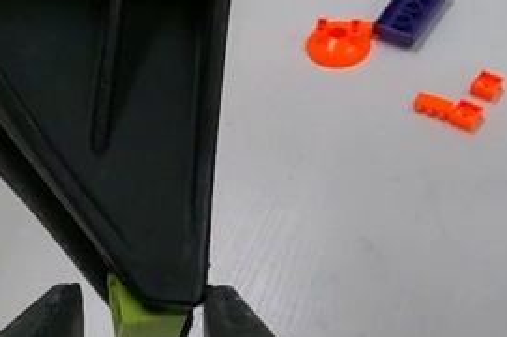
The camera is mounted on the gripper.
The smaller orange-red lego @ x=341, y=42 is roughly 4.5 cm across.
The smaller orange-red lego @ x=341, y=42 appears at a camera distance of 52.6 cm.
The distance of the small square lime-green brick @ x=143, y=326 from the smaller orange-red lego @ x=341, y=42 is about 43.0 cm.
